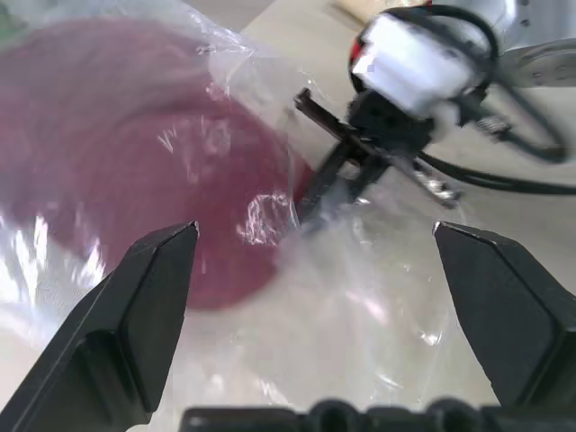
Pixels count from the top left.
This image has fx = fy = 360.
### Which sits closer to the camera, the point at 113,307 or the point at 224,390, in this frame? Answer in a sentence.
The point at 113,307 is in front.

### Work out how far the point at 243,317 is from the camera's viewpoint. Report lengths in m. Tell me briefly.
Somewhere near 0.19 m.

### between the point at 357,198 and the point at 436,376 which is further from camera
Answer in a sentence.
The farther one is the point at 357,198.

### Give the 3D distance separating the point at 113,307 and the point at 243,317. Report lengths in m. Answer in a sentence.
It's about 0.13 m.

